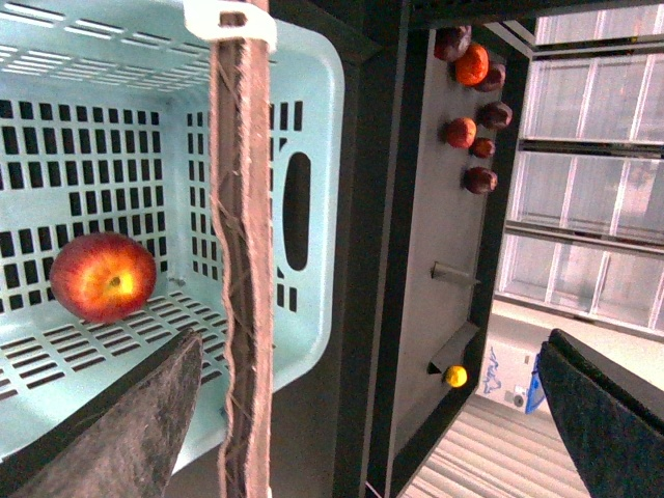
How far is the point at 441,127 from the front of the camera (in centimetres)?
100.5

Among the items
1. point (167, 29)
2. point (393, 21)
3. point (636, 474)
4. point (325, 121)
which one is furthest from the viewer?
point (393, 21)

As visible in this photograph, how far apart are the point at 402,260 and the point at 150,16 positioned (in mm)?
663

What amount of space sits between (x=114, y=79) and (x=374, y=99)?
1.435 feet

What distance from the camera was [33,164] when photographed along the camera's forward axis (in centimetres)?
34.0

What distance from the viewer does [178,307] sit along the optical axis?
1.435ft

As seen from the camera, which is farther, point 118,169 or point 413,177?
point 413,177

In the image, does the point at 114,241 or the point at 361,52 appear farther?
the point at 361,52

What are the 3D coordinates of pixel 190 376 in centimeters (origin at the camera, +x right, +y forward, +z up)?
(-3.2, 9.2, -2.7)

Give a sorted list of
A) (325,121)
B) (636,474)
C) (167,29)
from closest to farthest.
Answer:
(636,474), (167,29), (325,121)

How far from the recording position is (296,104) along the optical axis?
0.353m

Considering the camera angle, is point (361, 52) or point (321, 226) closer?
point (321, 226)

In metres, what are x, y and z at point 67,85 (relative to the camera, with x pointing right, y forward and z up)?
(-0.223, 0.348, 0.143)

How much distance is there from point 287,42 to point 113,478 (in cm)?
28.4

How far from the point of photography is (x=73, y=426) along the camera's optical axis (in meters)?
0.068

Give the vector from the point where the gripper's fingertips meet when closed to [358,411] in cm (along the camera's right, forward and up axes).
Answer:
(4.5, 72.3, -29.2)

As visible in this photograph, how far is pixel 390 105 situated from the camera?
2.204 feet

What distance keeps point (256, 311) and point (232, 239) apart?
0.086ft

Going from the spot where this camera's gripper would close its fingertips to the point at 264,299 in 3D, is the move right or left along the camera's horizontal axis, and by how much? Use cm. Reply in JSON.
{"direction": "left", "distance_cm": 3.3}

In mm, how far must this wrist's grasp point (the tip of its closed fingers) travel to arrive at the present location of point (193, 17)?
99

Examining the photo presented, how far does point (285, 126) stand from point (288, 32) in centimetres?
9.2

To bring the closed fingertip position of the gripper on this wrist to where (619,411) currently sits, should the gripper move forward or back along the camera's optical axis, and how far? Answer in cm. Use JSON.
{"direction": "back", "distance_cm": 2.5}

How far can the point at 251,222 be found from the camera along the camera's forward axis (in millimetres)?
134

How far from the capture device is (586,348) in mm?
89

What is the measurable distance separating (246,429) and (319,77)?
0.904 ft

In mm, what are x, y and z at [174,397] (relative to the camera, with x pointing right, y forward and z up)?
(-32, 84, -29)

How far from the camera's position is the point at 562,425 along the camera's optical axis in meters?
0.092
